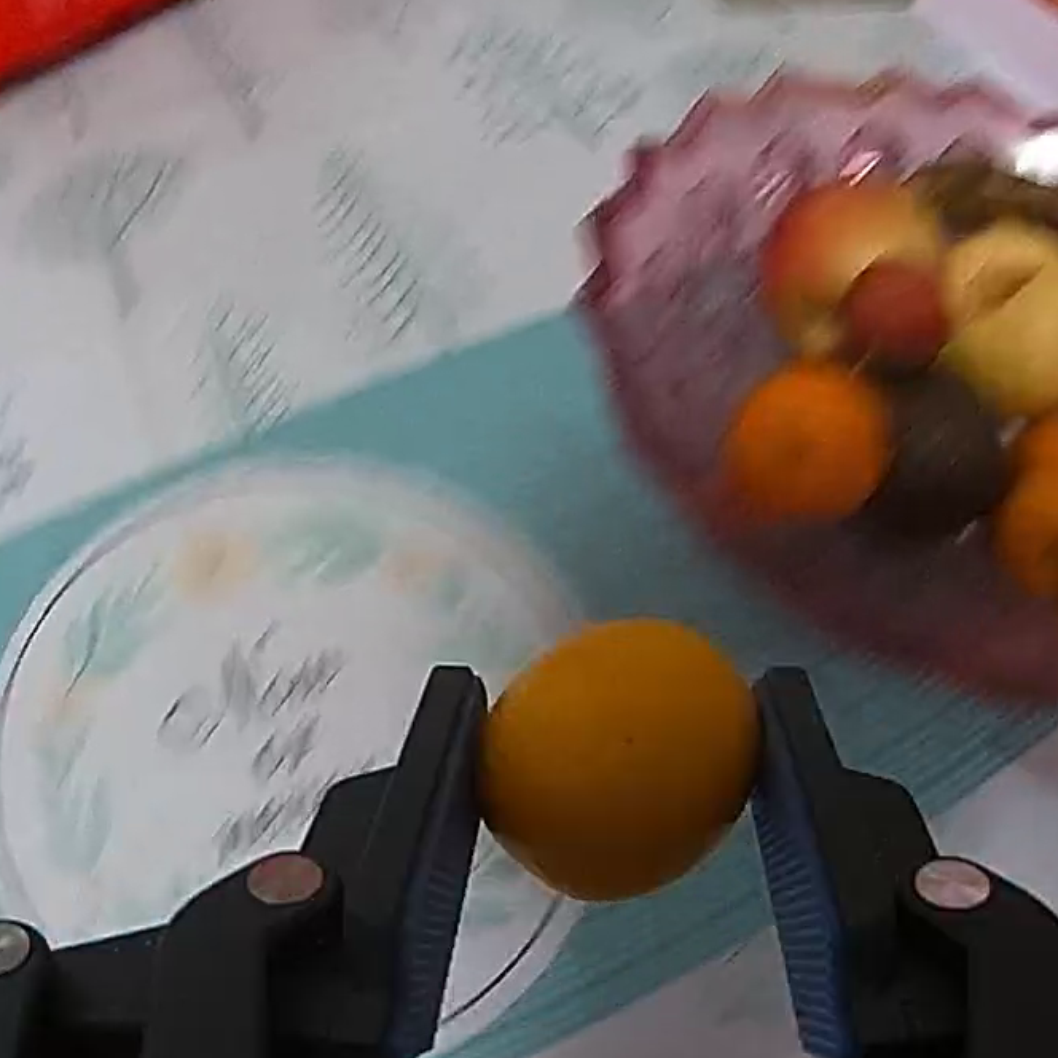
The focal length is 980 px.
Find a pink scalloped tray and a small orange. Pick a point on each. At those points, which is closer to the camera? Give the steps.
Pink scalloped tray: pixel (673, 309), depth ≈ 32.0 cm
Small orange: pixel (807, 445), depth ≈ 25.7 cm
Compare the depths: 25.7 < 32.0
Closer: small orange
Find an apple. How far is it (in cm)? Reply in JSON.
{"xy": [832, 230], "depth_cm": 30.4}
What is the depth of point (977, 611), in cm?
27.3
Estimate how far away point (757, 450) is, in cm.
26.4
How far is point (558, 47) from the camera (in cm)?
49.1
